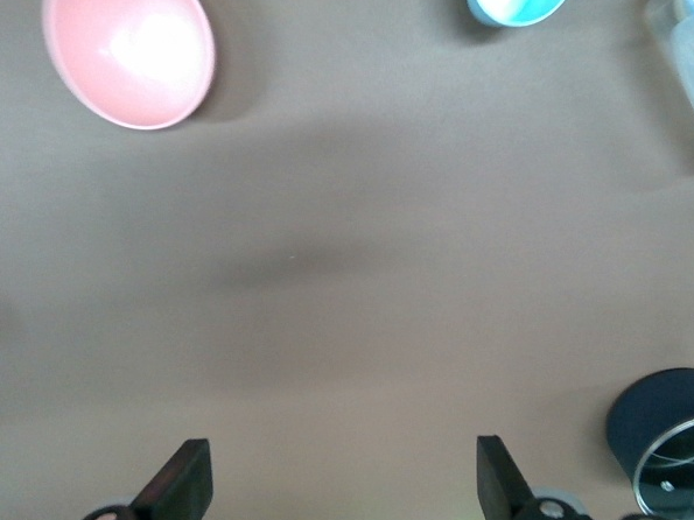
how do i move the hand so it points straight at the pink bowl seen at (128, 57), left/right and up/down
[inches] Approximately 8.4 inches left and 9.1 inches up.
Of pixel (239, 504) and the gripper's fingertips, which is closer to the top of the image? The gripper's fingertips are nearer the top of the image than pixel (239, 504).
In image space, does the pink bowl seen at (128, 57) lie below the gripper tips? No.
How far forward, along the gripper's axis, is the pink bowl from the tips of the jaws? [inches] 10.9 inches in the pointing direction.
